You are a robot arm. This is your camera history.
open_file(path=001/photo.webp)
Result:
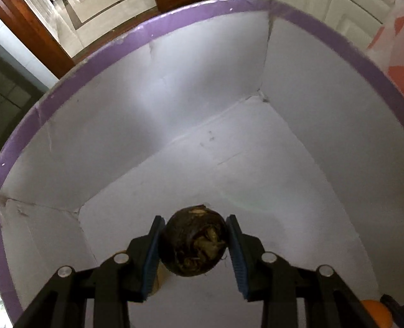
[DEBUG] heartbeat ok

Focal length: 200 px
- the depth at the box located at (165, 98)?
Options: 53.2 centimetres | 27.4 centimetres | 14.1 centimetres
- 14.1 centimetres
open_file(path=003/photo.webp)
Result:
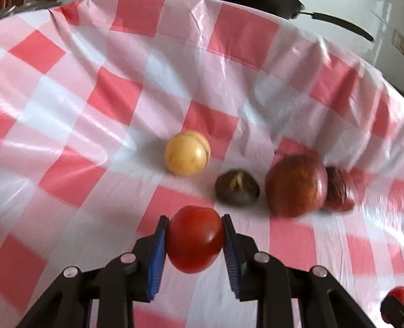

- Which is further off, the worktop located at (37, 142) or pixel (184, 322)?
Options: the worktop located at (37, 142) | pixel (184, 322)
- the worktop located at (37, 142)
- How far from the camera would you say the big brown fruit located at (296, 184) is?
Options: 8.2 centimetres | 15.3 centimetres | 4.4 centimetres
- 15.3 centimetres
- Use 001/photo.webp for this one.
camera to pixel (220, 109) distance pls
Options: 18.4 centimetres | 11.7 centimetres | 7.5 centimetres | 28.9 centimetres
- 18.4 centimetres
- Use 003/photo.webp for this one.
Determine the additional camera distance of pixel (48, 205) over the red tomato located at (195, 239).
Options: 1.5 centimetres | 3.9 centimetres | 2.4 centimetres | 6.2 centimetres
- 3.9 centimetres
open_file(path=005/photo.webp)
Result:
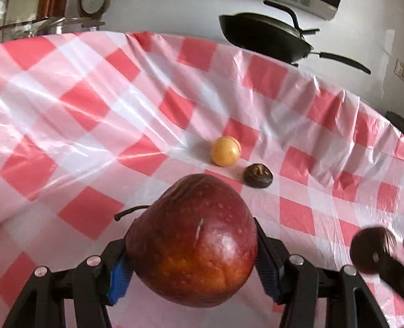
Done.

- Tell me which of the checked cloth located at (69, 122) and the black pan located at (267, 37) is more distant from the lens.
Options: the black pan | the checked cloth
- the black pan
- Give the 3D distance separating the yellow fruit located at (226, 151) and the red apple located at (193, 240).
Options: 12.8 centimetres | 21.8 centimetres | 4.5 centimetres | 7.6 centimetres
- 21.8 centimetres
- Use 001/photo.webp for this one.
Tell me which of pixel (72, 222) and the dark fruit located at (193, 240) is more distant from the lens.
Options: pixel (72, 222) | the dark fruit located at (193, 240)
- pixel (72, 222)
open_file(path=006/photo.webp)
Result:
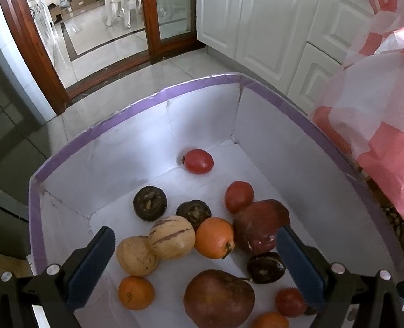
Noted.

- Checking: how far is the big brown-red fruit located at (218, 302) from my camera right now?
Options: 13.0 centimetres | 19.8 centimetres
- 13.0 centimetres
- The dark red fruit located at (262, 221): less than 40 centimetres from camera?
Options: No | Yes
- Yes
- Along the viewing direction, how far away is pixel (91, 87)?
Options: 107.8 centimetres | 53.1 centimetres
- 107.8 centimetres
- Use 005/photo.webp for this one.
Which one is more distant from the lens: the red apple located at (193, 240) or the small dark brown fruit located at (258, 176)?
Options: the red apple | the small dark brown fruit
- the small dark brown fruit
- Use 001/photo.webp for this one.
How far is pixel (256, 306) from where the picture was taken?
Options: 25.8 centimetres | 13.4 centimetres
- 13.4 centimetres
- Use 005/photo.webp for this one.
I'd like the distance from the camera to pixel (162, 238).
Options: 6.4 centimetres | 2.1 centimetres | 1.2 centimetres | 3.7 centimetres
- 6.4 centimetres
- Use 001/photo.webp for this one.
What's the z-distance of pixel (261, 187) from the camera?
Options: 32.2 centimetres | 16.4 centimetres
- 16.4 centimetres
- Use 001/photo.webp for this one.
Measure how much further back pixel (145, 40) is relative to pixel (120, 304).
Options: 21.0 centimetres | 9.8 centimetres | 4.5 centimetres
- 4.5 centimetres
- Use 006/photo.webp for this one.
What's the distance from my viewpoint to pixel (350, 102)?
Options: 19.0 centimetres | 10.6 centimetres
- 10.6 centimetres
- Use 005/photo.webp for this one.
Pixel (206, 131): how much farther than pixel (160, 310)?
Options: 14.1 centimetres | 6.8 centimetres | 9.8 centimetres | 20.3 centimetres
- 20.3 centimetres
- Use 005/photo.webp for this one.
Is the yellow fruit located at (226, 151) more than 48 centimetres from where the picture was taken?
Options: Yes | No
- No
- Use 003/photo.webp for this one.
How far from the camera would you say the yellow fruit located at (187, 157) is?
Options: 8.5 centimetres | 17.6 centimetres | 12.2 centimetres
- 17.6 centimetres
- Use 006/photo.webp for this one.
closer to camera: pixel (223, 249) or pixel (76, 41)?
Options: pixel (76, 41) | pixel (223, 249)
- pixel (223, 249)
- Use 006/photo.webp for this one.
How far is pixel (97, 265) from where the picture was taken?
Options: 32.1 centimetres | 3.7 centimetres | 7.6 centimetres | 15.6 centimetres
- 7.6 centimetres
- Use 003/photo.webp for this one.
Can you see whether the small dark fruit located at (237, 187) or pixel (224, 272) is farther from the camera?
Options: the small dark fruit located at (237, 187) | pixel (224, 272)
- the small dark fruit located at (237, 187)
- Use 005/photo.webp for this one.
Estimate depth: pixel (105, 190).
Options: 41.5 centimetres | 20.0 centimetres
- 20.0 centimetres
